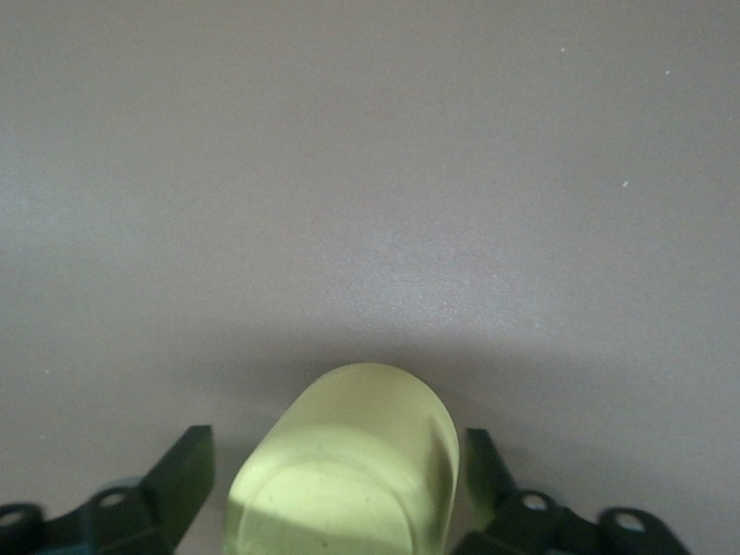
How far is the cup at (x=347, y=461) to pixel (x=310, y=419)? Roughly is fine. 0.02 metres.
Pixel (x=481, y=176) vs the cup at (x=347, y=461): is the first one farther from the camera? Yes.
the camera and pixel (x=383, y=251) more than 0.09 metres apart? Yes.
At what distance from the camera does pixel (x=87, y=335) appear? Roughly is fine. 0.21 metres.
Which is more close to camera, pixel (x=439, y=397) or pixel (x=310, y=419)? Pixel (x=310, y=419).
